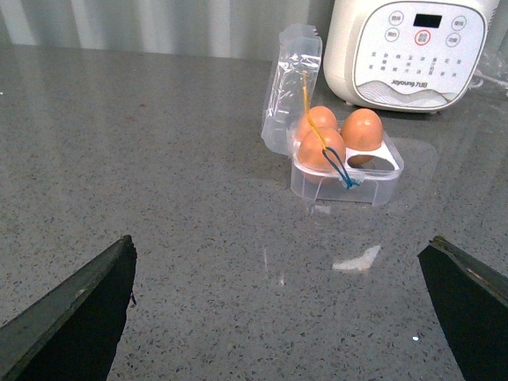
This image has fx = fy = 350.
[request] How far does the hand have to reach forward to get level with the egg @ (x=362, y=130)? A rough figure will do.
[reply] about 24 cm
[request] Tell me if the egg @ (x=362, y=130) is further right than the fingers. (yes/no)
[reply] yes
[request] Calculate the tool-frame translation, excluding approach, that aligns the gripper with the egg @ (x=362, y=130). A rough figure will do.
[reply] 10 cm to the right / 6 cm down
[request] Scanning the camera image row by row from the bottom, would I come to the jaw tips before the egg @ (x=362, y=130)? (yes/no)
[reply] yes
